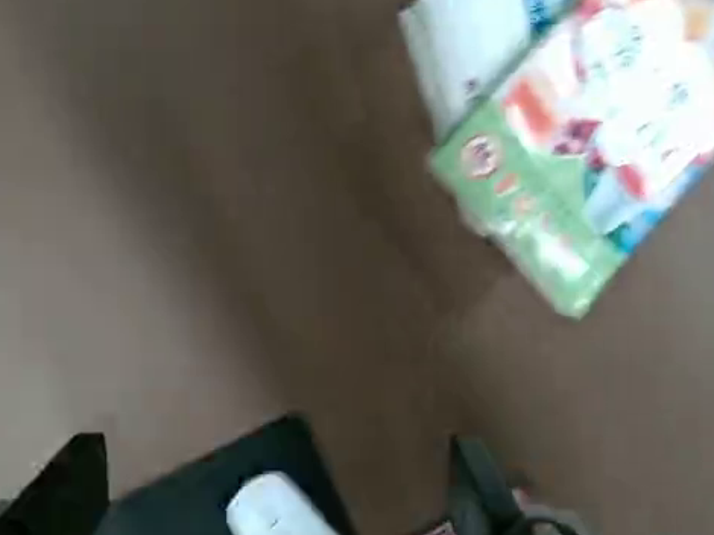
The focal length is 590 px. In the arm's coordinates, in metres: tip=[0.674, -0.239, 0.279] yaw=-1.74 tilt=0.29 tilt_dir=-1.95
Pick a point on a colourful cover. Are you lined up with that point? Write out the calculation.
Colourful cover: at (573, 158)
Going straight down, the gripper lands at: (197, 254)
Offset right in the image ≈ 0.270 m
Offset up in the image ≈ 0.064 m
Image right, in the arm's axes = (cos(yaw), sin(yaw)) = (cos(-1.74), sin(-1.74)) = (-0.168, -0.986)
Image up, in the arm's axes = (-sin(yaw), cos(yaw)) = (0.986, -0.168)
Move = offset right × image right + offset up × image up = 0.270 × (-0.168, -0.986) + 0.064 × (0.986, -0.168) = (0.018, -0.277) m
New position = tip + move = (0.674, -0.239) + (0.018, -0.277) = (0.692, -0.516) m
Length of the move = √(0.018² + (-0.277)²) = 0.278 m
Lined up (within 0.02 m)? 0.278 ≥ 0.02, so no
